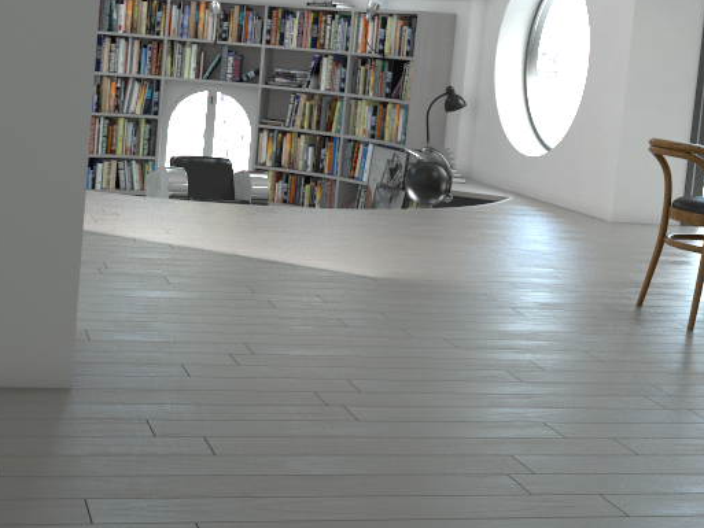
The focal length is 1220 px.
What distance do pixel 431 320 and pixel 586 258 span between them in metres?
2.11

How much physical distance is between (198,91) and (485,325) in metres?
7.72

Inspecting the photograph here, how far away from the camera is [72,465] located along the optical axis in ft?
9.06

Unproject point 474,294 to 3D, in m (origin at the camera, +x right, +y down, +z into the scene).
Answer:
(0.51, 0.12, 5.27)

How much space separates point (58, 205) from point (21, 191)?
0.11 metres

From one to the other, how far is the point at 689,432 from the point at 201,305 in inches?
70.7

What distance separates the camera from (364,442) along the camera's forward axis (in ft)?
10.4

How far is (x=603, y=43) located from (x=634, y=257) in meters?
2.15

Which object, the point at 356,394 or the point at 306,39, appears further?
the point at 306,39

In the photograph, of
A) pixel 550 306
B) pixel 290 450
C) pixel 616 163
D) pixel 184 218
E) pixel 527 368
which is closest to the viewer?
pixel 290 450

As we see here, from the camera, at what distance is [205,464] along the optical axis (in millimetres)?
2872

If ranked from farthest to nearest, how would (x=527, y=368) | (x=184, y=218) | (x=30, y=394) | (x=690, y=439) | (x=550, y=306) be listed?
(x=184, y=218), (x=550, y=306), (x=527, y=368), (x=690, y=439), (x=30, y=394)

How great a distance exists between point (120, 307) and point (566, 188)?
5.08 meters

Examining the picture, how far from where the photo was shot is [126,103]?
37.0ft

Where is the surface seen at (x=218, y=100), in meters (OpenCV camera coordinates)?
(-4.00, -4.91, 36.26)

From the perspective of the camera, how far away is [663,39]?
8102mm

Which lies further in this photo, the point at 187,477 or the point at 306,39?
the point at 306,39

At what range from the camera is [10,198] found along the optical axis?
3.18 meters

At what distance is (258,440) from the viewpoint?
10.1 ft

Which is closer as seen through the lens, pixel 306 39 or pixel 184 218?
pixel 184 218

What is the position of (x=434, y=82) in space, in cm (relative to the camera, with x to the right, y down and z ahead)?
(70, -154, 1035)

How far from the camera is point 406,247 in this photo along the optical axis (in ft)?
20.8

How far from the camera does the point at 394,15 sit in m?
10.6
